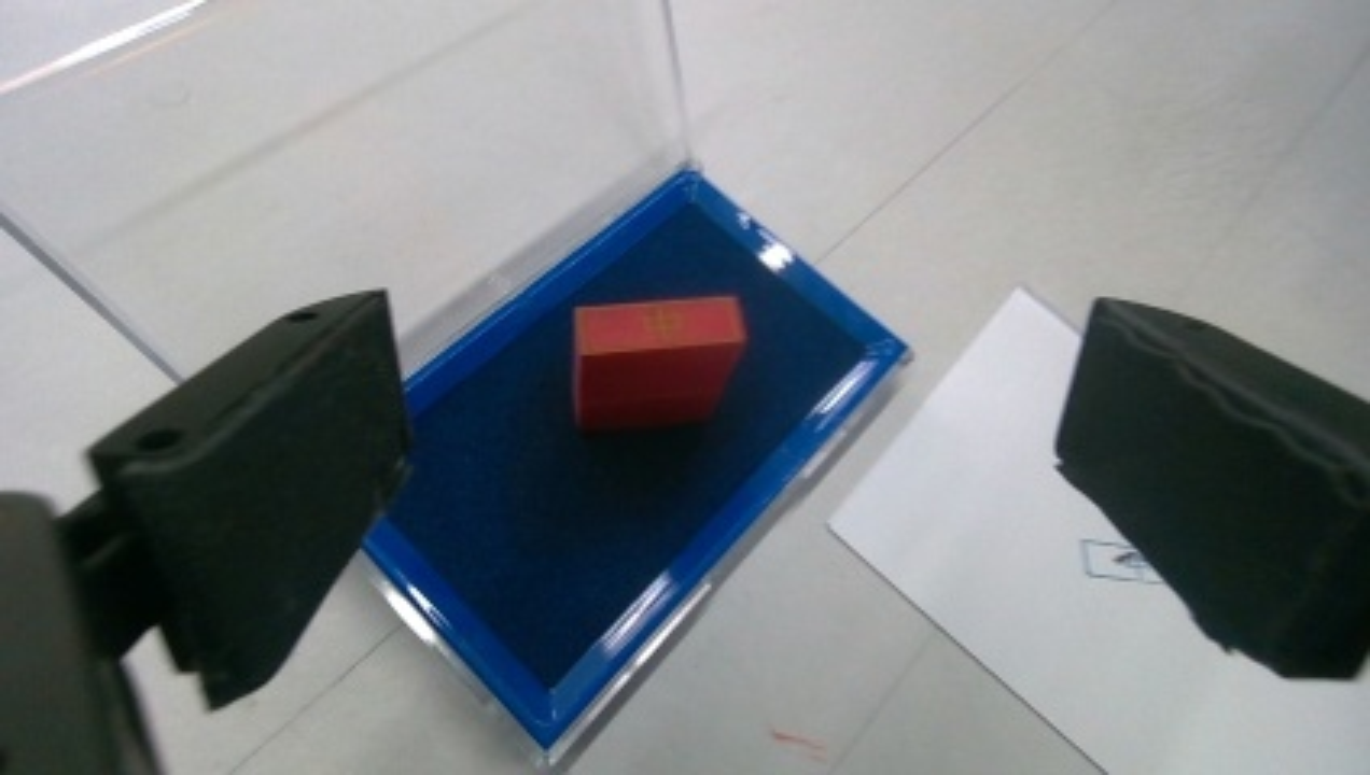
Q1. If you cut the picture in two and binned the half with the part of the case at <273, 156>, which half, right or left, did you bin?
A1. Left.

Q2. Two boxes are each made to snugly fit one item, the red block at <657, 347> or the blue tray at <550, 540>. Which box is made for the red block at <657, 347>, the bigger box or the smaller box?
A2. The smaller box.

